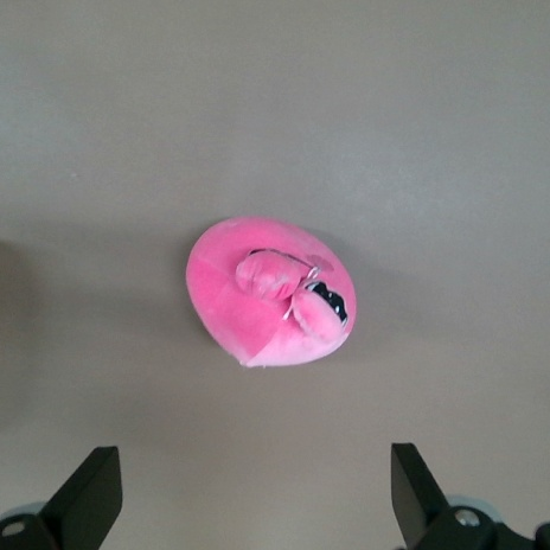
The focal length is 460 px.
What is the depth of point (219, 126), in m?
0.53
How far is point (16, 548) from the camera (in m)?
0.10
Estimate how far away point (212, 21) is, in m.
0.51
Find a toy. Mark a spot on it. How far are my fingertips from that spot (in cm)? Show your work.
Where the fingertips would meet: at (257, 453), depth ~ 16.4 cm
Toy: at (273, 295), depth ~ 38.9 cm
Ahead = object depth - fingertip depth = 38.9 - 16.4 = 22.5 cm
Right of the fingertips ~ -0.1 cm
Down from the fingertips ~ -5.2 cm
Distance = sqrt(ahead**2 + right**2 + down**2) = sqrt(22.5**2 + (-0.1)**2 + (-5.2)**2) = 23.1 cm
